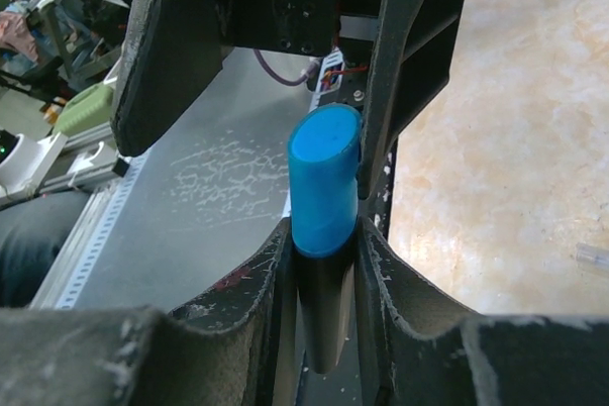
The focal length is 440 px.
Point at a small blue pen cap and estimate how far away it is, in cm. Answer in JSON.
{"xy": [323, 147], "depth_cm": 9.9}
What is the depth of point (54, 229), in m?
0.753
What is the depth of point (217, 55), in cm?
15.4
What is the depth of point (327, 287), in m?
0.120
